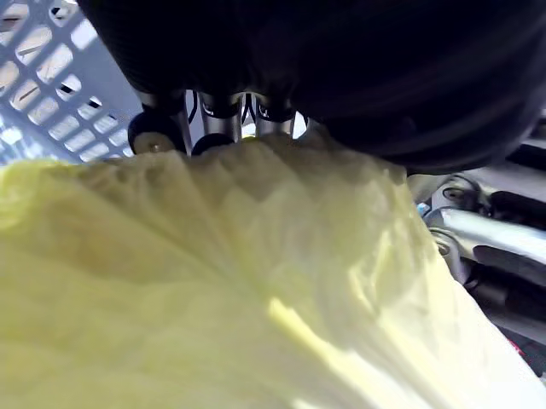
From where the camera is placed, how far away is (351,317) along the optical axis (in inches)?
2.50

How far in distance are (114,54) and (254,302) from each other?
78mm

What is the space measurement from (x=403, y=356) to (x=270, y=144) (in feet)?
0.22

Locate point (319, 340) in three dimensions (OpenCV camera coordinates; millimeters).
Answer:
(10, 30, 61)

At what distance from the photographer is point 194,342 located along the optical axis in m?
0.06

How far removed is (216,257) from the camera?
0.07 m

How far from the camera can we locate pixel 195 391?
5.8 cm

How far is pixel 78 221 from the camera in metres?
0.07

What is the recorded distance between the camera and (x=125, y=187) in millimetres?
70

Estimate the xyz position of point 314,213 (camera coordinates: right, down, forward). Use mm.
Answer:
(10, 0, 73)

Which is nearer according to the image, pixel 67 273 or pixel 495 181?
pixel 67 273

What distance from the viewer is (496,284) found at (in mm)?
96

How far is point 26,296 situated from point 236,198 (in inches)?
2.14

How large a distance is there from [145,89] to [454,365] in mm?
116

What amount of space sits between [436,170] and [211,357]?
8.3cm

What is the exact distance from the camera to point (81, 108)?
0.19 metres

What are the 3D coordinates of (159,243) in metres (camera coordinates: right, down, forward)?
(-0.031, 0.008, 0.067)

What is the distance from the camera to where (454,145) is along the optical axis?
73mm
